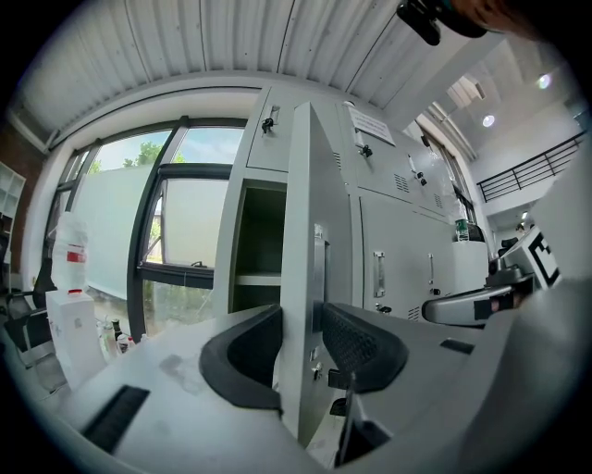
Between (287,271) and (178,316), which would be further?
(178,316)

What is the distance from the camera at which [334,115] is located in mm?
402

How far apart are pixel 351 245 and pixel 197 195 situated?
1213mm

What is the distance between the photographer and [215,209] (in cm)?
101.1

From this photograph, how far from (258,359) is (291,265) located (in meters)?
0.063

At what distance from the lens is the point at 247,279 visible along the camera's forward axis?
276mm

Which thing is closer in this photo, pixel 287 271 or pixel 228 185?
pixel 287 271

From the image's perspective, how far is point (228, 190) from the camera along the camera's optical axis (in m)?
0.268

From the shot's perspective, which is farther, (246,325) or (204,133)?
(204,133)

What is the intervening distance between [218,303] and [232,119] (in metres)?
1.691

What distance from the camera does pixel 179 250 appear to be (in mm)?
913

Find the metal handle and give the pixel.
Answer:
[319,268]

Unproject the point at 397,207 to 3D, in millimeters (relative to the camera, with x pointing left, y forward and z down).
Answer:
(-307, 377, -89)

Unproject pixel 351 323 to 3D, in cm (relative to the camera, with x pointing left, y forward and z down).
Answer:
(-2.9, 6.5, 4.7)

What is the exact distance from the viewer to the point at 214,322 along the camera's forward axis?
0.061m

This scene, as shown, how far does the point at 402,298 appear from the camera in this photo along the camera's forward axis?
1.046 ft

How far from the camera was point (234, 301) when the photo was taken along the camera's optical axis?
25.8 centimetres

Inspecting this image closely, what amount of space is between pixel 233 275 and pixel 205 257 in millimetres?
936
